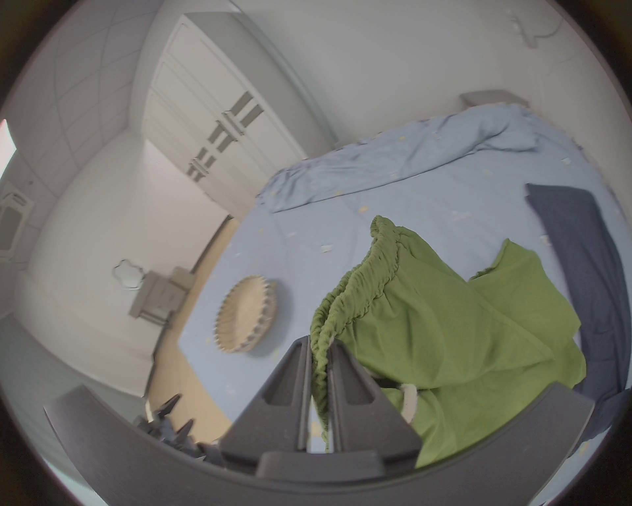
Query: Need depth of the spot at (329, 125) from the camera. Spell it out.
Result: One hundred thirty-three centimetres.
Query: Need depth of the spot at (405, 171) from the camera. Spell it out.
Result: Fifty-two centimetres.
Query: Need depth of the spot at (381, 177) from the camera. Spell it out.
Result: Fifty-eight centimetres.
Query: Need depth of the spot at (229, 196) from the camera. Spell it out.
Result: One hundred eighty centimetres.
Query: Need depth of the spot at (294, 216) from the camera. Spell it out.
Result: Eighty-six centimetres.
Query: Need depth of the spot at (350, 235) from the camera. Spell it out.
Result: Fifty-four centimetres.
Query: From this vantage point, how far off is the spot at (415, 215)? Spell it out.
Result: Forty-two centimetres.
